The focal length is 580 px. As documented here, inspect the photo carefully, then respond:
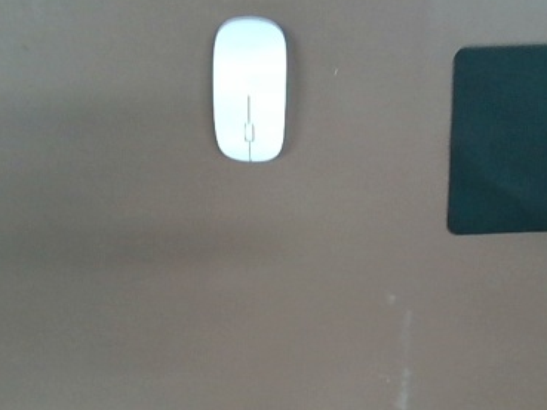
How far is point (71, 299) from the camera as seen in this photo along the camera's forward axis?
0.551 metres

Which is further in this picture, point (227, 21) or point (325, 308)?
point (325, 308)

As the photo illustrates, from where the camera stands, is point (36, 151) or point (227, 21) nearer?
point (227, 21)

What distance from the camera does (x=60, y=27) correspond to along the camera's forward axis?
475 mm

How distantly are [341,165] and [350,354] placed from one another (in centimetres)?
19.1

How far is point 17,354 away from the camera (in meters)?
0.574

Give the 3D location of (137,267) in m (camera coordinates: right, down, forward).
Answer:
(-0.125, 0.058, 0.536)

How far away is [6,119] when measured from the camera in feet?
1.641

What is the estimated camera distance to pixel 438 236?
1.672 ft

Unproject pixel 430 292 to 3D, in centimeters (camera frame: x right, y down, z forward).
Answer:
(14.8, 8.2, 52.8)

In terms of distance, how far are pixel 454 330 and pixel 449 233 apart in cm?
10.3

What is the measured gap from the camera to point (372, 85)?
473 mm

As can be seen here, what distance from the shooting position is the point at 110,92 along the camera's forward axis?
1.603 ft

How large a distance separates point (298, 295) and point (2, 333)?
0.292 meters

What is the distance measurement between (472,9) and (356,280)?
0.816ft

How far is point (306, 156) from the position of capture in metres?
0.496

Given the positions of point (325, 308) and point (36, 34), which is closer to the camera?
point (36, 34)

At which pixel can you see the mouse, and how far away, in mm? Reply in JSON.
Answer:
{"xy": [248, 89], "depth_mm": 468}
